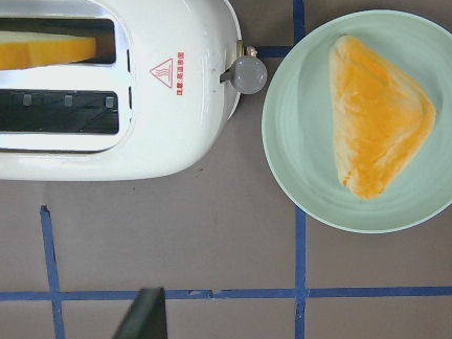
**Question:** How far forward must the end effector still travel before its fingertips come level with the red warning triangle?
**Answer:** Roughly 5.0 in

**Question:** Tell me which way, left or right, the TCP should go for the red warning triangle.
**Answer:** Left

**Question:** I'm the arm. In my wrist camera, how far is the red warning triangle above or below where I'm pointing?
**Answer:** Up by 2.9 in

